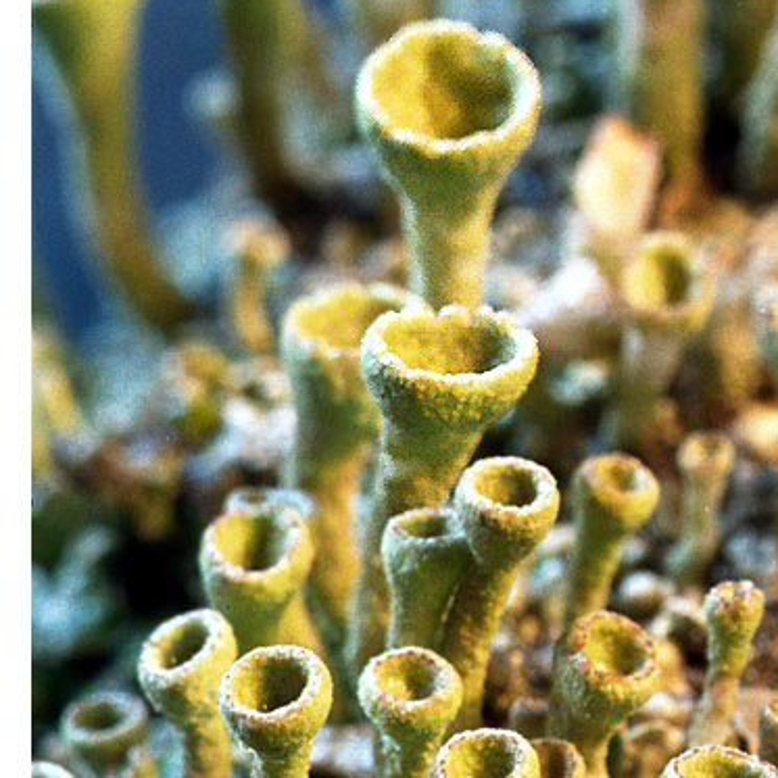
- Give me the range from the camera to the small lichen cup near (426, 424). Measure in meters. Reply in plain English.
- The small lichen cup near (426, 424) lies at roughly 0.071 m from the camera.
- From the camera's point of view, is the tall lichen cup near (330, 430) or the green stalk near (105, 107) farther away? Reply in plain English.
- Of the green stalk near (105, 107) and the tall lichen cup near (330, 430), the one farther from the camera is the green stalk.
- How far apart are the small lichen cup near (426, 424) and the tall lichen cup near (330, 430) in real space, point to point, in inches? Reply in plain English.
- The estimated distance from the tall lichen cup near (330, 430) to the small lichen cup near (426, 424) is 0.5 in.
